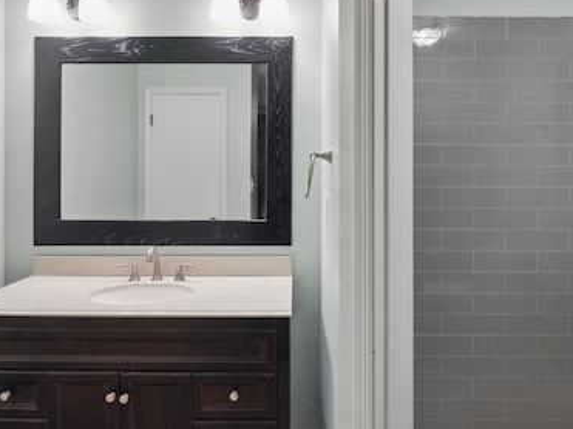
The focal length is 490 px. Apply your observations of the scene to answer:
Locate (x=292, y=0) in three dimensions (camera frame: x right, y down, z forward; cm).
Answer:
(3, -92, 203)

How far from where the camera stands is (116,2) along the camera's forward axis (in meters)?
2.05

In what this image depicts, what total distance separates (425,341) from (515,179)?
80 centimetres

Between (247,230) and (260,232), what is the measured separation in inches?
2.1

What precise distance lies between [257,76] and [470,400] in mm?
1681

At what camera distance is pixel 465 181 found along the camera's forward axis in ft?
6.93

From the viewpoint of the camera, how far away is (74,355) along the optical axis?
163 centimetres

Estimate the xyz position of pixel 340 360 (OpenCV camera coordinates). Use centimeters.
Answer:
(14, 37, 130)

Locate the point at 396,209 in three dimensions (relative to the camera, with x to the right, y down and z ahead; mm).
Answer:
(251, -15, 1126)

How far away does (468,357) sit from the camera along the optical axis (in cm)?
220

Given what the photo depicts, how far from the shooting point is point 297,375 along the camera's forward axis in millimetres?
2194

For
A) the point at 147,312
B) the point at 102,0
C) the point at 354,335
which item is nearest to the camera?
the point at 354,335

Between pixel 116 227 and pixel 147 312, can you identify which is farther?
pixel 116 227

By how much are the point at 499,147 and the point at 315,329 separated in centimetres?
112

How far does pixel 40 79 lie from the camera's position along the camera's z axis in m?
2.07

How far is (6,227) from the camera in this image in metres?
2.15

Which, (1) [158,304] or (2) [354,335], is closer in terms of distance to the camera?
(2) [354,335]

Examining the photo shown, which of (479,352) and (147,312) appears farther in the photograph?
(479,352)

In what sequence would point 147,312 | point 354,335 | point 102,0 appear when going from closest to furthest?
1. point 354,335
2. point 147,312
3. point 102,0

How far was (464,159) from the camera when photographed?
2100 millimetres

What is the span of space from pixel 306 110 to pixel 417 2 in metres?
0.67

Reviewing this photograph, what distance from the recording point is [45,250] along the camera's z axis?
2156 millimetres

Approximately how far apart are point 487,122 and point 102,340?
5.64 feet
